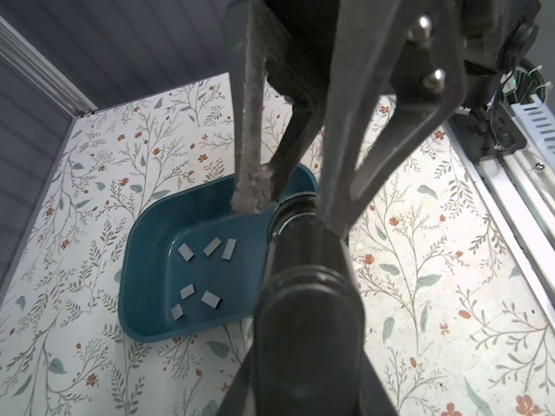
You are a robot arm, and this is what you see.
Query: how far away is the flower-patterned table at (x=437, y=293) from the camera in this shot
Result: Measured from the camera, the flower-patterned table at (x=437, y=293) is 0.278 m away.
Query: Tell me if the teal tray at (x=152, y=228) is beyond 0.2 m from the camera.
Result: yes
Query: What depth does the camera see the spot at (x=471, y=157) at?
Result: The spot at (x=471, y=157) has a depth from the camera of 0.332 m.
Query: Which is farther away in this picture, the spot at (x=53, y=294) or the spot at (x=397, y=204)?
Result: Depth comparison of the spot at (x=53, y=294) and the spot at (x=397, y=204): the farther is the spot at (x=53, y=294).
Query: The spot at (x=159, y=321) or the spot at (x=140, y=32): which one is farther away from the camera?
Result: Checking the spot at (x=159, y=321) against the spot at (x=140, y=32), the farther from the camera turns out to be the spot at (x=140, y=32).
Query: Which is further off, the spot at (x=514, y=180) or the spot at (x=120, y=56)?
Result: Comparing the spot at (x=120, y=56) and the spot at (x=514, y=180), the more distant object is the spot at (x=120, y=56).
